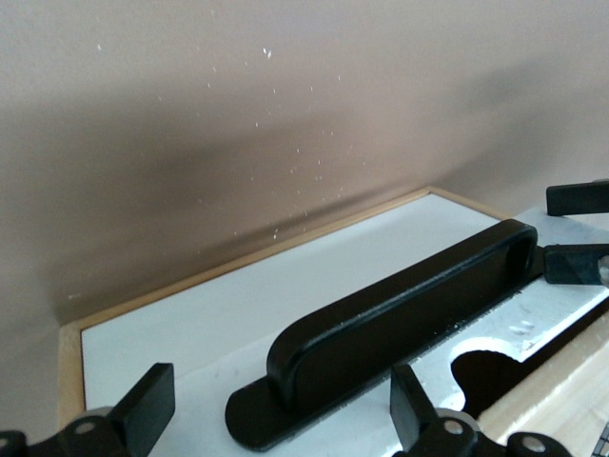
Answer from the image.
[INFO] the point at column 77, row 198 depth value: 22.1 cm
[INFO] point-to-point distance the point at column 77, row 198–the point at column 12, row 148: 4.0 cm
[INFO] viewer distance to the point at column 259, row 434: 14.7 cm
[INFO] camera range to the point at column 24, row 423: 25.7 cm
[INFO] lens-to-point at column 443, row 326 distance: 18.6 cm
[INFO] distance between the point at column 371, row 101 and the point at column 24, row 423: 35.6 cm
